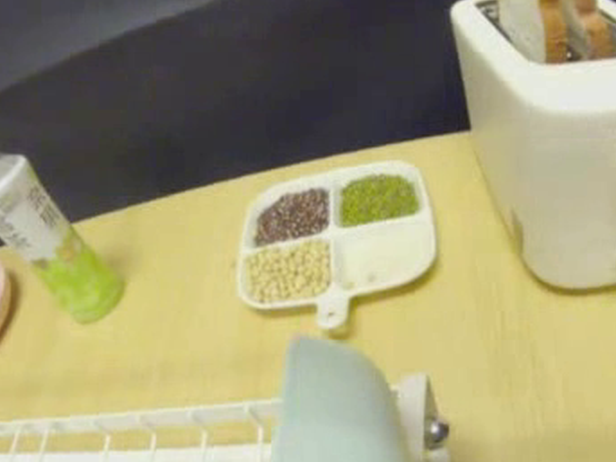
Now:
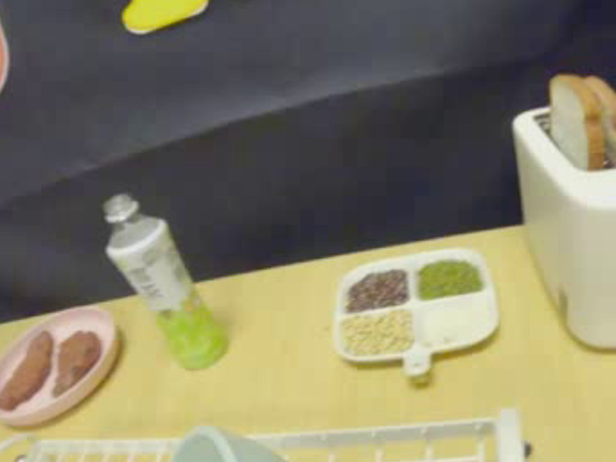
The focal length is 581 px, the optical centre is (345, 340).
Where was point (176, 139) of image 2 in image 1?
[65, 58]
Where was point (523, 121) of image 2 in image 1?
[464, 9]
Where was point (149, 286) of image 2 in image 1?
[15, 235]
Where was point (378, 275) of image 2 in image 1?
[292, 197]
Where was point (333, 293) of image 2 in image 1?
[239, 223]
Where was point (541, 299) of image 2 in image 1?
[491, 224]
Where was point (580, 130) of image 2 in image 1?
[536, 16]
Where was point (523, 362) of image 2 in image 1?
[466, 305]
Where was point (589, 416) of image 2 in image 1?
[549, 377]
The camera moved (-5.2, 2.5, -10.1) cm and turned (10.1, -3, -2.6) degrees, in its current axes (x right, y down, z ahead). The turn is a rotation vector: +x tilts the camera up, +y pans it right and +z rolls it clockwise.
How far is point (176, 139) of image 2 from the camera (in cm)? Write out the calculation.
Same point in image 1: (65, 58)
Lens distortion: too large to triangulate
Depth by eye ~ 69.2 cm
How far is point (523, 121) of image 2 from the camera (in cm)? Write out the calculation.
Same point in image 1: (464, 9)
Lens distortion: too large to triangulate
Depth by eye ~ 52.6 cm
